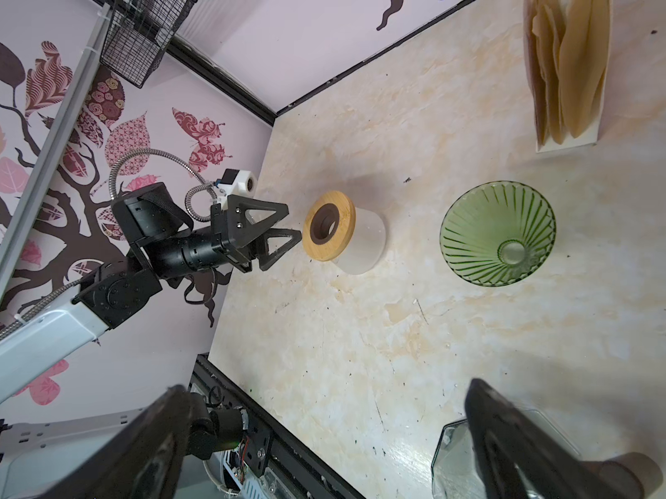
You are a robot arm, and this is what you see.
> How far is pixel (146, 89) located from pixel (559, 188) (mm)? Number only.
881
> How far back from the lens is pixel (146, 89) (mm)? Number only.
690
> Could you tell me how far apart pixel (201, 470) and pixel (314, 78) really are (mm)? Number only.
929
> From this vantage point, how far off is pixel (559, 188) (mm)? Number only.
302
> What's the depth to pixel (35, 400) (mm)? Number only.
584
